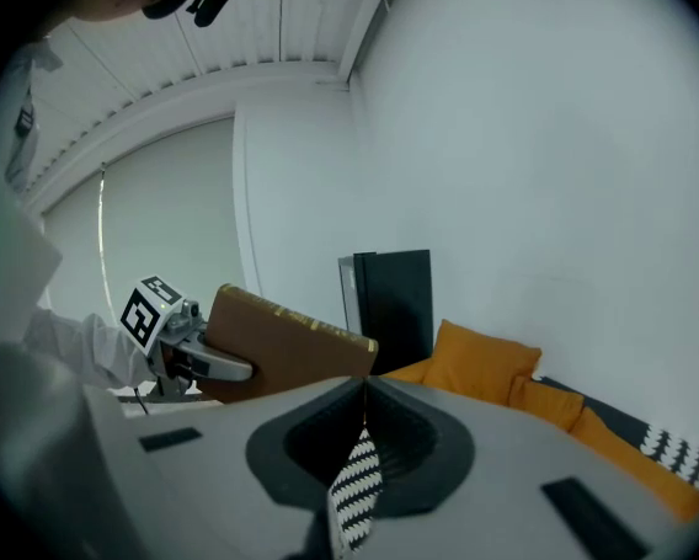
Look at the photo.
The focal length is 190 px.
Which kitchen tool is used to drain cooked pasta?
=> A colander
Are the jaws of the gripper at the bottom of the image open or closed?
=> Closed or nearly closed
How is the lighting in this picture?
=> Rather dim, with dark corners
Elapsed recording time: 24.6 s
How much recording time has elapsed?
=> 24.6 s
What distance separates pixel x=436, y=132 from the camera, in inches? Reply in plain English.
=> Roughly 25.9 in from the viewpoint.
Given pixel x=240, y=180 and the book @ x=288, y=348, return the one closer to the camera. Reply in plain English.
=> The book @ x=288, y=348, by the look of it.
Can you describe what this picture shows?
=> A wide-angle view over a grey gripper shows another gripper with black-and-white square markers holding a brown book, with orange cushions and a tall black object by a white wall.
